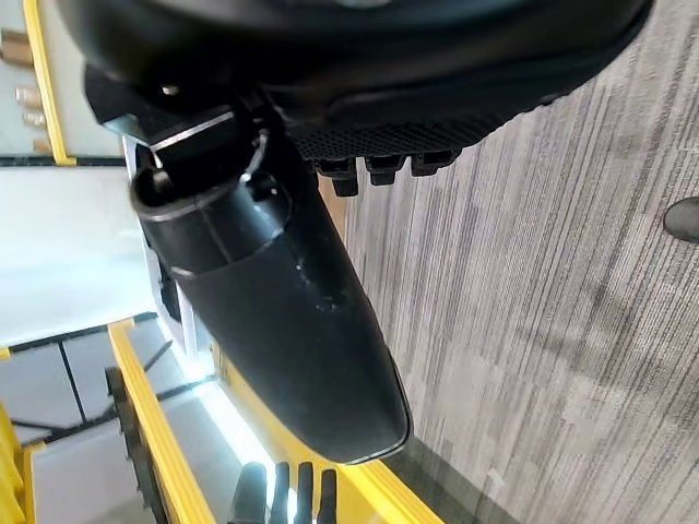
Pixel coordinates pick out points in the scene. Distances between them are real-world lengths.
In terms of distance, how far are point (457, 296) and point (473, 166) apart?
0.29 metres

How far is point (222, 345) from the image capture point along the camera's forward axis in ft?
0.25

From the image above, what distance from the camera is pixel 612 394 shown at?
1.871ft

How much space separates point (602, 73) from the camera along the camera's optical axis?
1.672 ft

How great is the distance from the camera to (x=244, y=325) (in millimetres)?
69

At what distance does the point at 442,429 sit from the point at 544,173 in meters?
0.66

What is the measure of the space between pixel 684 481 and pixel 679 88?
596mm

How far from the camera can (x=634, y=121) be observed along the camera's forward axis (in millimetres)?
491

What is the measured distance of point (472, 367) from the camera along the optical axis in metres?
0.78

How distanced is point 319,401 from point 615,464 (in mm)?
764

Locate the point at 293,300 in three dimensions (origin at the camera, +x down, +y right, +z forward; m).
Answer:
(0.007, -0.011, 0.068)

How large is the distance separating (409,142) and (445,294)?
76.4cm

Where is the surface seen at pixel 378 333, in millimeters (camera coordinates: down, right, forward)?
(18, 9, 89)

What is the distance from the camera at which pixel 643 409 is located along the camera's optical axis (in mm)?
538

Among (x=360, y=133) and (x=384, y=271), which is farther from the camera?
(x=384, y=271)

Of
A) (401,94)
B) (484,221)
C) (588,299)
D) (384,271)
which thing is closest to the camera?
(401,94)

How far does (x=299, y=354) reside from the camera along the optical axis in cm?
7.4

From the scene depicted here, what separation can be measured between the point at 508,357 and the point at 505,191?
349 mm

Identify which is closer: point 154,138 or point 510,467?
point 154,138

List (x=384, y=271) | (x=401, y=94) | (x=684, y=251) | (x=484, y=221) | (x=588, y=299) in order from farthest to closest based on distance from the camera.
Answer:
(x=384, y=271), (x=484, y=221), (x=588, y=299), (x=684, y=251), (x=401, y=94)

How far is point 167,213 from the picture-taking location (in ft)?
0.19

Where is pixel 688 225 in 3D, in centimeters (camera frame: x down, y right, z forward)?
(-6.0, 48.8, 46.4)
